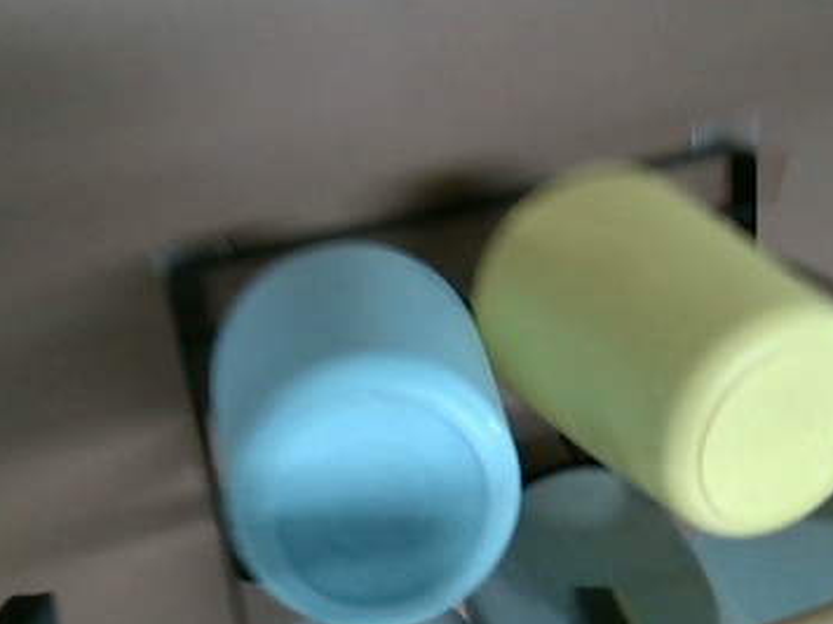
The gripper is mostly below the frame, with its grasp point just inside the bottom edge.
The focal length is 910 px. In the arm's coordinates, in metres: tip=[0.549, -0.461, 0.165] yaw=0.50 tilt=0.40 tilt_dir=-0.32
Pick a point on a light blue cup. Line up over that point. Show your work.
Light blue cup: at (364, 451)
Where the gripper would land: (295, 542)
Error right in the picture ≈ 0.015 m
Error up in the picture ≈ 0.019 m
Picture right, in the arm's axes = (cos(yaw), sin(yaw)) = (cos(0.50), sin(0.50)) = (0.878, 0.479)
Picture up, in the arm's axes = (-sin(yaw), cos(yaw)) = (-0.479, 0.878)
Move = error right × picture right + error up × picture up = 0.015 × (0.878, 0.479) + 0.019 × (-0.479, 0.878) = (0.004, 0.024) m
New position = tip + move = (0.549, -0.461) + (0.004, 0.024) = (0.553, -0.437) m
Length of the move = √(0.004² + 0.024²) = 0.024 m
Lined up to begin with (within 0.02 m)? 0.024 ≥ 0.02, so no
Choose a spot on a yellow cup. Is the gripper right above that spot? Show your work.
Yellow cup: at (686, 355)
Where the gripper would land: (295, 542)
Error right in the picture ≈ 0.087 m
Error up in the picture ≈ 0.029 m
Picture right, in the arm's axes = (cos(yaw), sin(yaw)) = (cos(0.50), sin(0.50)) = (0.878, 0.479)
Picture up, in the arm's axes = (-sin(yaw), cos(yaw)) = (-0.479, 0.878)
Move = error right × picture right + error up × picture up = 0.087 × (0.878, 0.479) + 0.029 × (-0.479, 0.878) = (0.062, 0.067) m
New position = tip + move = (0.549, -0.461) + (0.062, 0.067) = (0.611, -0.394) m
Length of the move = √(0.062² + 0.067²) = 0.091 m
Lined up (within 0.02 m)? 0.091 ≥ 0.02, so no
